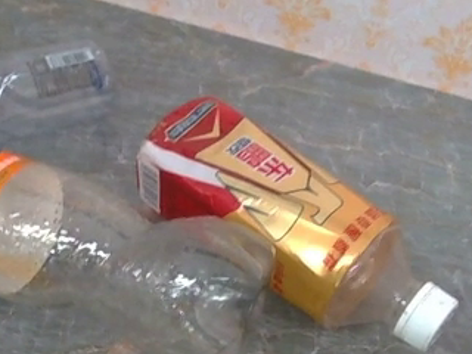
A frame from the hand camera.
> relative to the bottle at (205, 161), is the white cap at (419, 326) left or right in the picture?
right
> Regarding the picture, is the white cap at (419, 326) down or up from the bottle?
down
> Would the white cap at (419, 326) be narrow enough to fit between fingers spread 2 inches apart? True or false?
true
